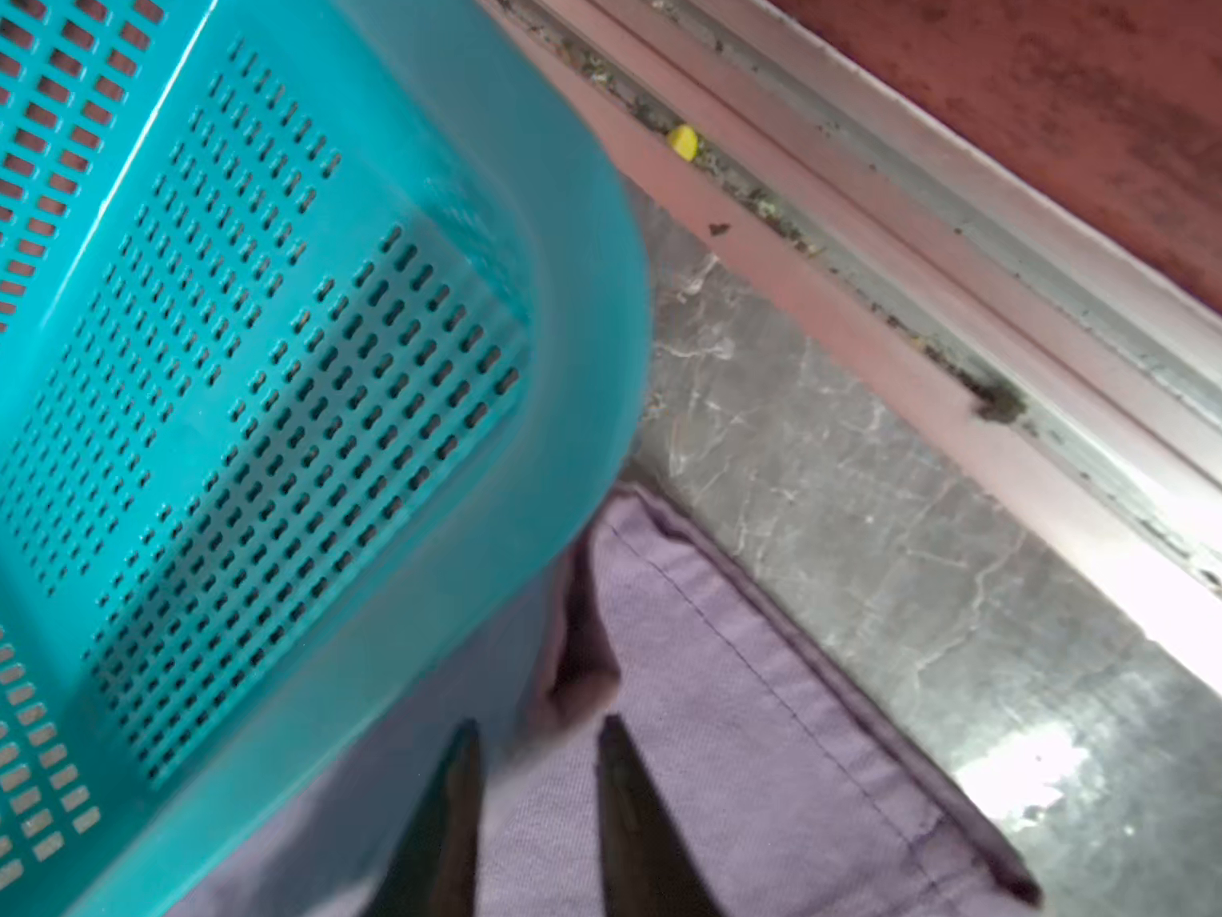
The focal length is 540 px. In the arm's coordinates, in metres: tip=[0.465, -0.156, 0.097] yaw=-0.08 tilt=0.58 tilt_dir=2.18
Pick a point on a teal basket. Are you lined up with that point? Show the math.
Teal basket: pixel (213, 285)
Spot straight below the gripper: (625, 611)
Gap right in the image ≈ -0.162 m
Gap up in the image ≈ 0.107 m
Image right, in the arm's axes = (cos(yaw), sin(yaw)) = (cos(-0.08), sin(-0.08)) = (0.997, -0.080)
Image up, in the arm's axes = (-sin(yaw), cos(yaw)) = (0.080, 0.997)
Move = gap right × image right + gap up × image up = -0.162 × (0.997, -0.080) + 0.107 × (0.080, 0.997) = (-0.153, 0.120) m
Goal = tip + move = (0.465, -0.156) + (-0.153, 0.120) = (0.312, -0.036) m
Distance to move = √((-0.153)² + 0.120²) = 0.194 m
Lined up (within 0.02 m)? 0.194 ≥ 0.02, so no
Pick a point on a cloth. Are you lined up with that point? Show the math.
Cloth: pixel (836, 838)
Spot straight below the gripper: (625, 611)
Gap right in the image ≈ 0.060 m
Gap up in the image ≈ -0.054 m
Image right, in the arm's axes = (cos(yaw), sin(yaw)) = (cos(-0.08), sin(-0.08)) = (0.997, -0.080)
Image up, in the arm's axes = (-sin(yaw), cos(yaw)) = (0.080, 0.997)
Move = gap right × image right + gap up × image up = 0.060 × (0.997, -0.080) + (-0.054) × (0.080, 0.997) = (0.056, -0.059) m
Goal = tip + move = (0.465, -0.156) + (0.056, -0.059) = (0.521, -0.215) m
Distance to move = √(0.056² + (-0.059)²) = 0.081 m
Lined up (within 0.02 m)? 0.081 ≥ 0.02, so no
